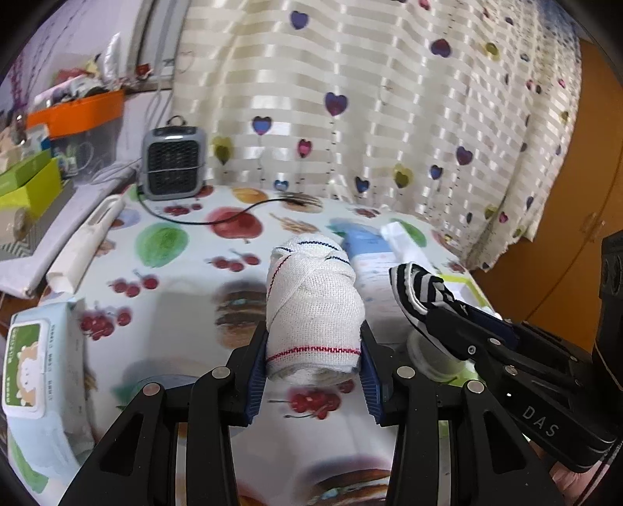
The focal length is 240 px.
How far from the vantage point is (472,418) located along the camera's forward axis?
0.158 feet

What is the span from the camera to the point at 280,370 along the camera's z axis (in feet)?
0.29

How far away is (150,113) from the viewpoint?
409 mm

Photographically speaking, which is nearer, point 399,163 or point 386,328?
point 386,328

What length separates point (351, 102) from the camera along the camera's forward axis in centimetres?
49.4

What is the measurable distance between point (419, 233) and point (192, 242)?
473 millimetres

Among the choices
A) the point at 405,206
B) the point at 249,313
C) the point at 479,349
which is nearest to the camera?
the point at 479,349

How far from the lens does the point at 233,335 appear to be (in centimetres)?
22.7

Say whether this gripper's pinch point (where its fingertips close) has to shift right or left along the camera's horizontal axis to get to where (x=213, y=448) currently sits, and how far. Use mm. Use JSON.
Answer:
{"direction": "left", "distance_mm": 25}

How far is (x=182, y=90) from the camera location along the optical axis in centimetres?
34.1

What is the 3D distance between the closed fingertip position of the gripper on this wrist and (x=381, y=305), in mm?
119

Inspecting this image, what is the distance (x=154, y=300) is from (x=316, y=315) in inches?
8.74

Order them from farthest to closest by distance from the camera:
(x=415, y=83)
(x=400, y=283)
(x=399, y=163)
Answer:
(x=399, y=163), (x=415, y=83), (x=400, y=283)

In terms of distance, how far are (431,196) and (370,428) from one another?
0.68m

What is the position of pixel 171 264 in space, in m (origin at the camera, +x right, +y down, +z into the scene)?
(-0.178, 0.000, 0.272)

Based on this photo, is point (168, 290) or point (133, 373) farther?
point (168, 290)

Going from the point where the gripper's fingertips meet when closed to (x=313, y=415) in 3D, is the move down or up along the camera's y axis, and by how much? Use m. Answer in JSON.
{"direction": "down", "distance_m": 0.100}

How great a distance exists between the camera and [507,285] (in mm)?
813

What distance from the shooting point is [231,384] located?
0.07 metres

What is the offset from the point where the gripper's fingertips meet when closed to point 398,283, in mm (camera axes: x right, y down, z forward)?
(55, -23, 12)

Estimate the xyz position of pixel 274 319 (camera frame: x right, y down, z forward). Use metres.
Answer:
(-0.016, 0.023, 0.099)

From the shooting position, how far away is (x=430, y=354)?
0.19 metres

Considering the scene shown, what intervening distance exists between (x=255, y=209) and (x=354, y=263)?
0.744ft

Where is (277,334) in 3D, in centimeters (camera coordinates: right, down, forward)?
(-1.3, 2.8, 9.4)

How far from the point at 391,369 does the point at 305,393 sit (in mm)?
151

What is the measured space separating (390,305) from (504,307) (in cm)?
101.7

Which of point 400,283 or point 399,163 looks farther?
point 399,163
